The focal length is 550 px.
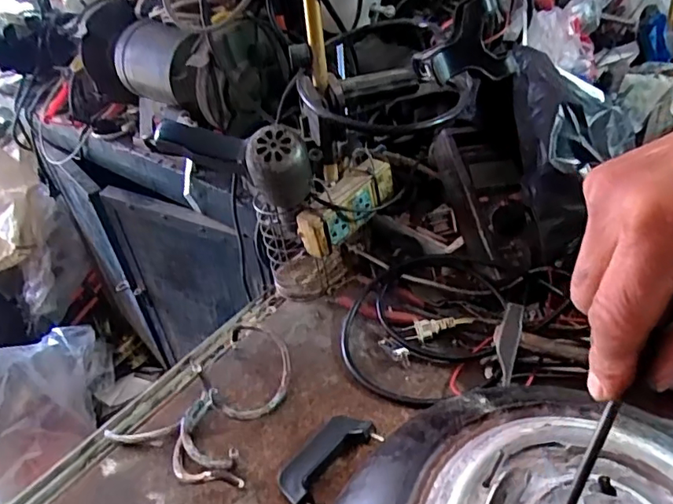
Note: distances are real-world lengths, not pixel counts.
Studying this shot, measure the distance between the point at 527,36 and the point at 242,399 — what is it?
59.3 centimetres

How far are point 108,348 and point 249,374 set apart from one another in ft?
4.115

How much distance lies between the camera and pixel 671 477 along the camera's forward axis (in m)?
0.344

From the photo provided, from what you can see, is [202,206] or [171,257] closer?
[202,206]

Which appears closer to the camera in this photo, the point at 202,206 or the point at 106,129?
the point at 202,206

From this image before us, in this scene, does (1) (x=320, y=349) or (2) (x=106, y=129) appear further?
(2) (x=106, y=129)

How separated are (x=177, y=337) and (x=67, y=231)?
1.806 ft

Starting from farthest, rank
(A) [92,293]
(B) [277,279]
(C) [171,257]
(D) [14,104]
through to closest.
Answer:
1. (A) [92,293]
2. (D) [14,104]
3. (C) [171,257]
4. (B) [277,279]

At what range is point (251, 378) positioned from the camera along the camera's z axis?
599mm

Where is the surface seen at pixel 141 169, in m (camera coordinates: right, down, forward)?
(-0.374, -0.159, 1.046)

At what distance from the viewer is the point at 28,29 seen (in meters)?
1.231

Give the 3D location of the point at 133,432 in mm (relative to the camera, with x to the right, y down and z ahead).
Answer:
(-209, 186, 563)

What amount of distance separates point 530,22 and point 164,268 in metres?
0.786

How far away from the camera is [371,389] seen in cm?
57.2

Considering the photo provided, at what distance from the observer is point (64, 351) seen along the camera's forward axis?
1407 mm

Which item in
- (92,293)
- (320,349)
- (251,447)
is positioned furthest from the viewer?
(92,293)

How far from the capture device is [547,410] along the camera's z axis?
0.397 meters

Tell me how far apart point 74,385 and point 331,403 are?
3.726 feet

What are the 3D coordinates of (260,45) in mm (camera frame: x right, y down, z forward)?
(-109, -297, 790)

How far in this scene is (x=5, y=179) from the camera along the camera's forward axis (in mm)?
1504

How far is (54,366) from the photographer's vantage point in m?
1.399

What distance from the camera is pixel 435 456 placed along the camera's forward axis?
14.70 inches

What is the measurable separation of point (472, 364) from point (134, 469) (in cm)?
35.3
